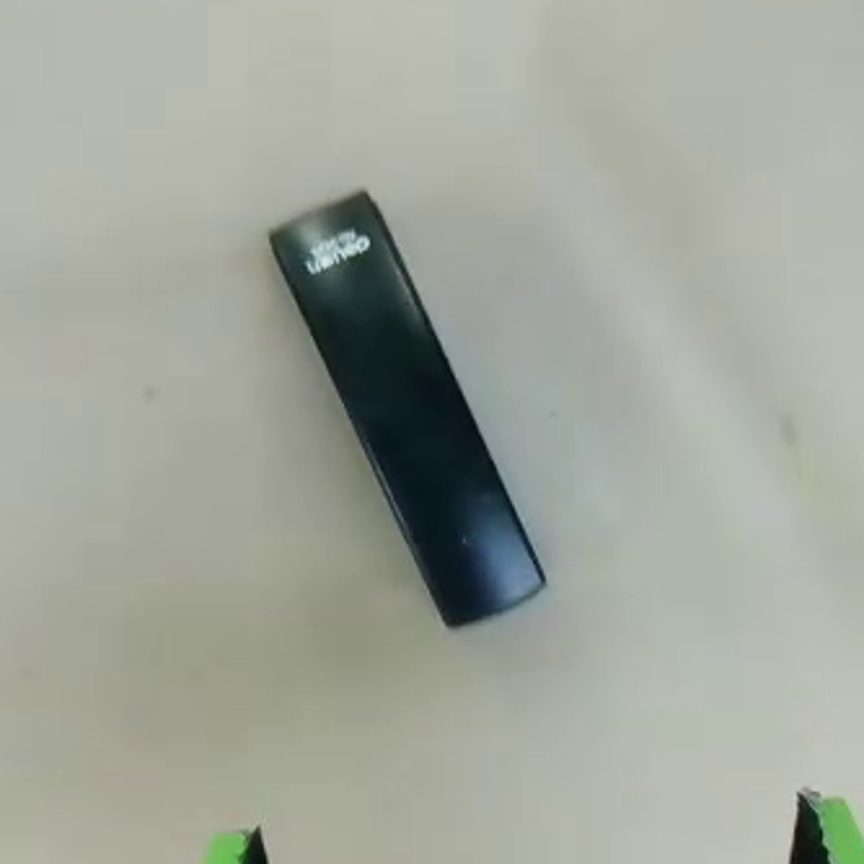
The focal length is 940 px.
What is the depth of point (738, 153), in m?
0.297
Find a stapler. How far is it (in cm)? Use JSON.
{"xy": [404, 412], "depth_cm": 25.6}
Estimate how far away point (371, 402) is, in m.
0.254
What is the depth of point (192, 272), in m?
0.262
